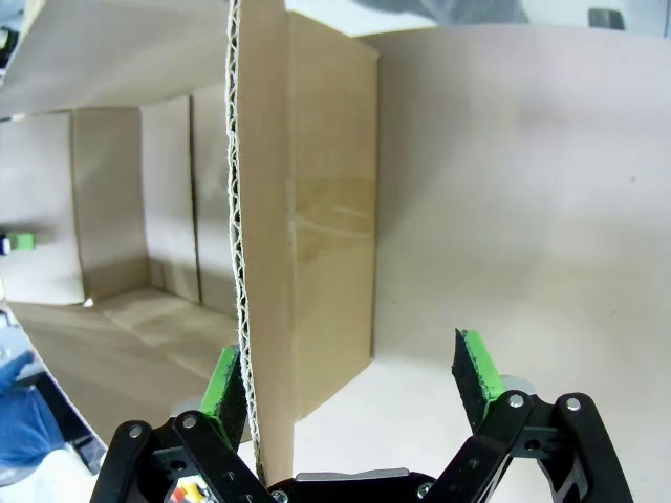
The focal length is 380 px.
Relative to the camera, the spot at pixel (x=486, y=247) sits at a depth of 0.243 meters.
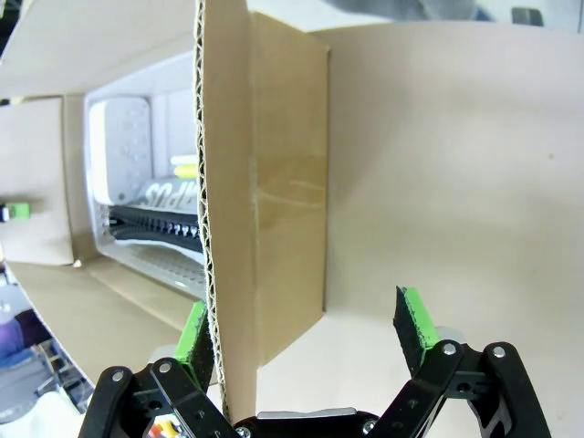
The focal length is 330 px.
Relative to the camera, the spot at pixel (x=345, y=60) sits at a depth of 0.249 meters.
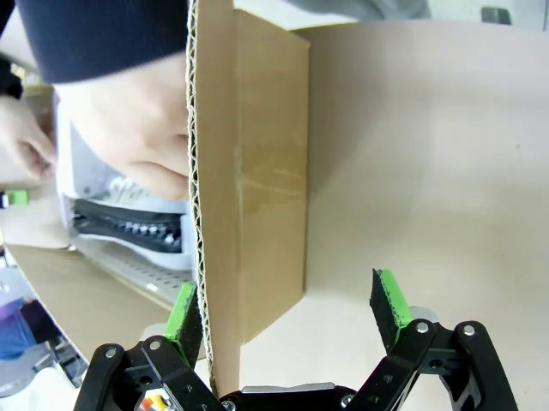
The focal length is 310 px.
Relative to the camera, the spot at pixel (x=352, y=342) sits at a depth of 0.295 meters.
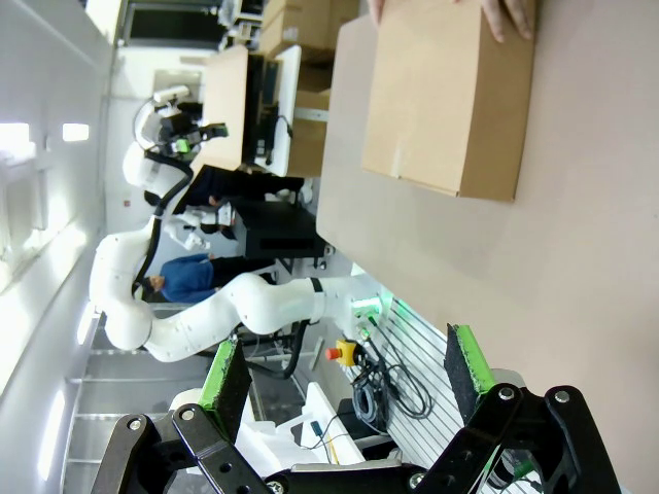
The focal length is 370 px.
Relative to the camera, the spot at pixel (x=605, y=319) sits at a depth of 0.324 meters.
